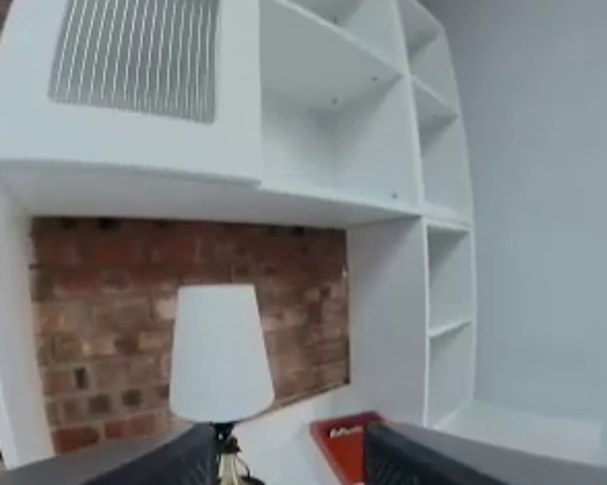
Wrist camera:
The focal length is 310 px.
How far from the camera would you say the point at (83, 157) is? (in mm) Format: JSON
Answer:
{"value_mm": 253}
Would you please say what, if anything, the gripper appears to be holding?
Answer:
The gripper does not appear to be holding anything.
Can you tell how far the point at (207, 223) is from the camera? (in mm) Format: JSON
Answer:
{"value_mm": 666}
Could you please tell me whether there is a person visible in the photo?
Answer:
No, there isn't.
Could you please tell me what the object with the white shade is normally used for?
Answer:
Giving light.
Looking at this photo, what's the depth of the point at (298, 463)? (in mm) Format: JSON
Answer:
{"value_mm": 552}
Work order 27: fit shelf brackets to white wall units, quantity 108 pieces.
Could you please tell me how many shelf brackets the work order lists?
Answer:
The work order lists 108 pieces.
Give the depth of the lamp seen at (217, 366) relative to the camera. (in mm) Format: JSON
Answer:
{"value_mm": 375}
